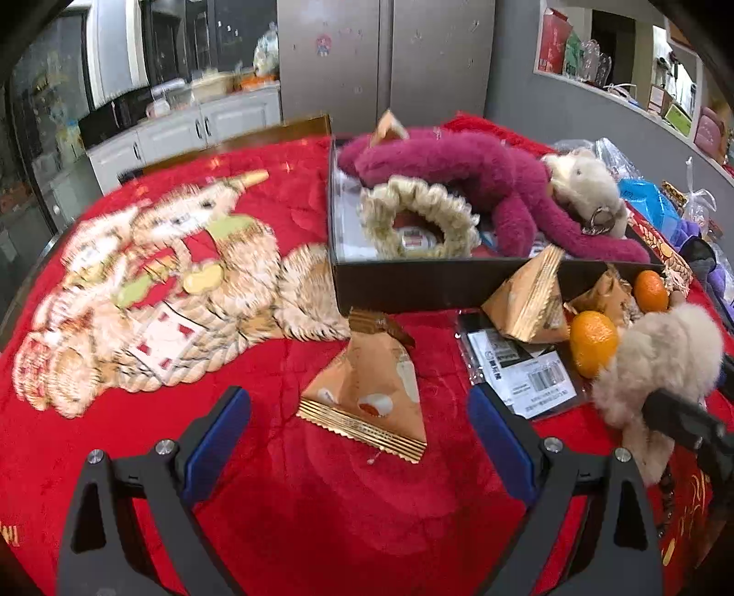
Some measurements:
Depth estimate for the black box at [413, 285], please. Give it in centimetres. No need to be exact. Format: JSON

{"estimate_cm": 14}

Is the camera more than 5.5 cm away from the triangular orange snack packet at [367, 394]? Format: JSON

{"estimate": true}

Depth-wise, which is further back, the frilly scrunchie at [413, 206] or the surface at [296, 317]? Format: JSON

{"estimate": "surface at [296, 317]"}

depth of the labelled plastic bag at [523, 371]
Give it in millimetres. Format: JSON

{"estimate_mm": 125}

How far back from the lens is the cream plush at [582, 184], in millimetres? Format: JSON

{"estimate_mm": 159}

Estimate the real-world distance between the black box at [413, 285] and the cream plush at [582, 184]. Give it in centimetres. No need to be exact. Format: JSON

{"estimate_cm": 18}

